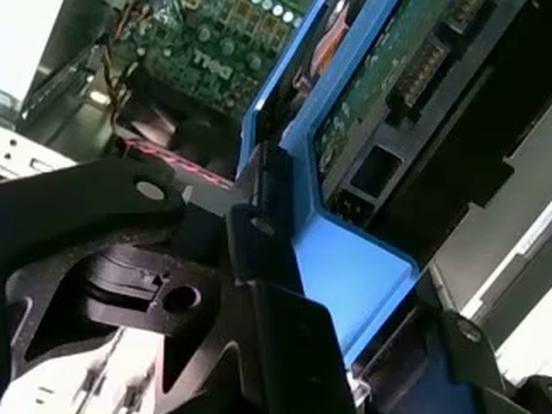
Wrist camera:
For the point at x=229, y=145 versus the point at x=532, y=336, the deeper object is the point at x=532, y=336.
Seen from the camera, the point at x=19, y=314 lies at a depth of 9.0 cm.
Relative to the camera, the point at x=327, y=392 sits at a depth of 8.3 cm.
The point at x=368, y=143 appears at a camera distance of 13.3 cm.
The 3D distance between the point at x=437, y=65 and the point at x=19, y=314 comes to 8.4 cm.
